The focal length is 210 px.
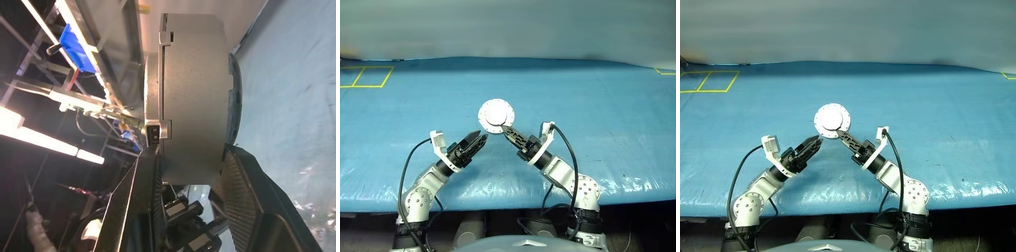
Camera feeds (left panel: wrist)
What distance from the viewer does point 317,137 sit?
235 mm

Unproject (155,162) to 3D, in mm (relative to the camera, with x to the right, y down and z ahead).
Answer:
(-4, 14, 80)

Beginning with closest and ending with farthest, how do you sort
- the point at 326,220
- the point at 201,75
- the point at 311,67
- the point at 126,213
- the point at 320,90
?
1. the point at 126,213
2. the point at 201,75
3. the point at 326,220
4. the point at 320,90
5. the point at 311,67

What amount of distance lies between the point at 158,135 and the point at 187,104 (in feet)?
0.096

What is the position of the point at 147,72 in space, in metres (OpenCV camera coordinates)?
(-0.008, -0.025, 0.097)

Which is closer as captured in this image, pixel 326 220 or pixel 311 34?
pixel 326 220

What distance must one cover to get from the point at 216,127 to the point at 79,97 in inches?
33.18

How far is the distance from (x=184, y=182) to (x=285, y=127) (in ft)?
0.923

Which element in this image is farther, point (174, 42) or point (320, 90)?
point (320, 90)

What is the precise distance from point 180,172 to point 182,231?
11.5 cm

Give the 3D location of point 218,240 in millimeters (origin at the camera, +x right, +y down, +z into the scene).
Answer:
(46, 99, 177)

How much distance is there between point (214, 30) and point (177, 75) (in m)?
0.026

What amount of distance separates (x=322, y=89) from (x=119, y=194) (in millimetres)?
295

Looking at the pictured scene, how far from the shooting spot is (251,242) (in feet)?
0.205

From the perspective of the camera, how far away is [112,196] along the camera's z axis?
2.63 inches

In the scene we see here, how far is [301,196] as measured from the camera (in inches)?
8.73

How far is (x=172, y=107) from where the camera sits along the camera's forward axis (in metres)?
0.083

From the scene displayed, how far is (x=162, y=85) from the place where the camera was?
8.3 cm

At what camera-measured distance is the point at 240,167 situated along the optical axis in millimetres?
74

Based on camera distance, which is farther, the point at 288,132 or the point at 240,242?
the point at 288,132

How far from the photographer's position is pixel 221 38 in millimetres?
86

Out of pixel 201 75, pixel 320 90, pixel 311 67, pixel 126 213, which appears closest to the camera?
pixel 126 213

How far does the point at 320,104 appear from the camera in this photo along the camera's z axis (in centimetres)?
25.1
